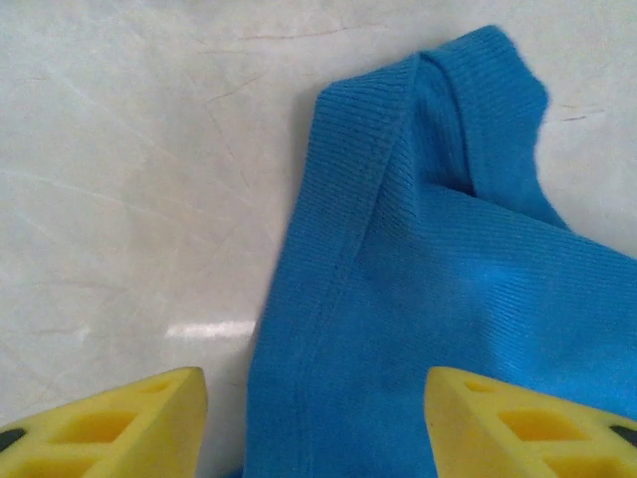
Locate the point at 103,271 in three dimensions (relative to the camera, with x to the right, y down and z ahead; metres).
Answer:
(-0.064, 0.009, 0.119)

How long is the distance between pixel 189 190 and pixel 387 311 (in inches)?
3.11

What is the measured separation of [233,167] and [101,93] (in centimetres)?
4.0

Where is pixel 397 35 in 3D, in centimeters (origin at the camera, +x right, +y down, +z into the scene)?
(2.6, -6.2, 11.8)

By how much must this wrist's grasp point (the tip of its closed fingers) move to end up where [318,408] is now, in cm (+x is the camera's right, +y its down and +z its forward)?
(0.1, 2.9, 5.5)

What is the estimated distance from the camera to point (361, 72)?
0.119 meters

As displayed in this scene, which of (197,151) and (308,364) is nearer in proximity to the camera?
(197,151)

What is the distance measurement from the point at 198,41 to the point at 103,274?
0.074 m

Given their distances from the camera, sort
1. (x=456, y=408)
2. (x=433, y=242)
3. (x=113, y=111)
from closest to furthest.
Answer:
1. (x=456, y=408)
2. (x=113, y=111)
3. (x=433, y=242)

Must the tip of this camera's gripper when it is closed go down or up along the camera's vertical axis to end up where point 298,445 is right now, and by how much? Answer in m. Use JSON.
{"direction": "down", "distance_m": 0.042}

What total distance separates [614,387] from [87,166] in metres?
0.221

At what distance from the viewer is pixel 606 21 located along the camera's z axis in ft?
0.438

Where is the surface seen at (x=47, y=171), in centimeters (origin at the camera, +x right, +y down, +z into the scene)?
(-7.3, -1.9, 10.6)

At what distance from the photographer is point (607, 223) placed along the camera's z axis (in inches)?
6.45

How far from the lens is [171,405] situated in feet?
0.237

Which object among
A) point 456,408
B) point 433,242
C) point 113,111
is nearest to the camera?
point 456,408

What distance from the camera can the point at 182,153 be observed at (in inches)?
4.47

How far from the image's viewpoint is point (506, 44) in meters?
0.116

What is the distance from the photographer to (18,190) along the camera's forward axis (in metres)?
0.106

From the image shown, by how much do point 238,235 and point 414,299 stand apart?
6.5 centimetres

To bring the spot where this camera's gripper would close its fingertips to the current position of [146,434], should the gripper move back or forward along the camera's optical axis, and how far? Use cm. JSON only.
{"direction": "back", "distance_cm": 3.0}

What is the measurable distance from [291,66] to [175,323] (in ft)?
0.293

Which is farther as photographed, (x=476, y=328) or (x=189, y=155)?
(x=476, y=328)

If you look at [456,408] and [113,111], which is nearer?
[456,408]

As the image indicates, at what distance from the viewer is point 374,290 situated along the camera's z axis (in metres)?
0.136

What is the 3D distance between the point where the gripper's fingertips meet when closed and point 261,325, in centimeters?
4.9

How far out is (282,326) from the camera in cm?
13.7
